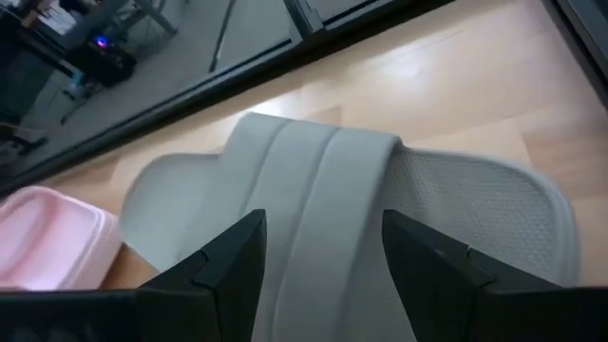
To get to the grey slide @ column 324, row 174 in this view, which way must the pink slide @ column 60, row 237 slide, left or right?
A. left
B. right
B
Direction in the image for moving the pink slide @ column 60, row 237 to the grey slide @ column 324, row 174? Choose up or down.
A. down
B. up
B
gripper goes 0.02 metres forward, fingertips past the grey slide @ column 324, row 174?
A. No
B. Yes
B
Would the fingertips go beyond being level with the pink slide @ column 60, row 237 if the gripper moved 0.08 metres the way it points?
A. Yes
B. No
B
